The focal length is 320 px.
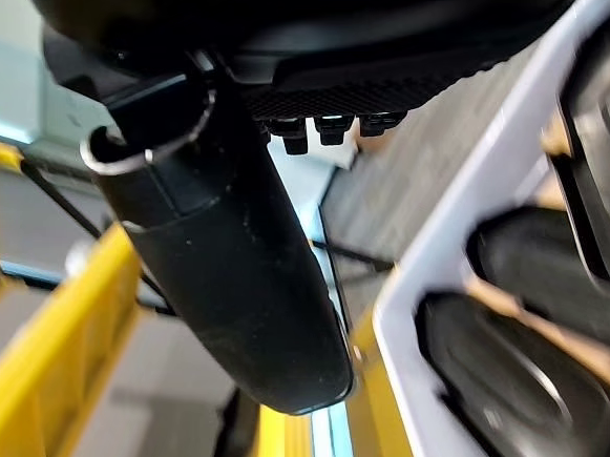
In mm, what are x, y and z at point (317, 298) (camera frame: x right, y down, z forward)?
(3, 17, 77)

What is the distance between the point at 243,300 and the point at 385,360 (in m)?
0.482

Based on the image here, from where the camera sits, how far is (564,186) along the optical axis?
0.297 meters

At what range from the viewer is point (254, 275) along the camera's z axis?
6.5 centimetres

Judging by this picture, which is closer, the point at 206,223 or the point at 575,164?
the point at 206,223

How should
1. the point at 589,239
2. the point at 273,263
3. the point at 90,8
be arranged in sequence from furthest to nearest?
the point at 589,239
the point at 273,263
the point at 90,8

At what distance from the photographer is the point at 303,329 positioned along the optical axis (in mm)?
75

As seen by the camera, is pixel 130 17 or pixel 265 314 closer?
pixel 130 17

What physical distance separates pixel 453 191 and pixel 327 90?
43.5cm

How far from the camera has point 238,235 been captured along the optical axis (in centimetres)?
6.1

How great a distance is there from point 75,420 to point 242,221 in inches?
26.18

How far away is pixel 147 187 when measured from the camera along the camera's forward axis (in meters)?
0.053

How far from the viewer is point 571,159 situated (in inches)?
11.71

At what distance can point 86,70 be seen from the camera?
0.168ft

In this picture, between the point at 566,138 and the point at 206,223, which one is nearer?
the point at 206,223

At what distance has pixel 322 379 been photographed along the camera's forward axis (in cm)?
8.4

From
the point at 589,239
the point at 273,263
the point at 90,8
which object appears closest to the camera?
the point at 90,8

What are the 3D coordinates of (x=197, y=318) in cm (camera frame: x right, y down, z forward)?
(-2.4, 2.0, 6.9)

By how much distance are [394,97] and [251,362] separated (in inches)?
2.75

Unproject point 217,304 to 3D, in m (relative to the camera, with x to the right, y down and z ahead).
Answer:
(-0.019, 0.016, 0.067)

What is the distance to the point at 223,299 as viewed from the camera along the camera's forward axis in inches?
2.63

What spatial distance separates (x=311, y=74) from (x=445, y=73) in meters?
0.026
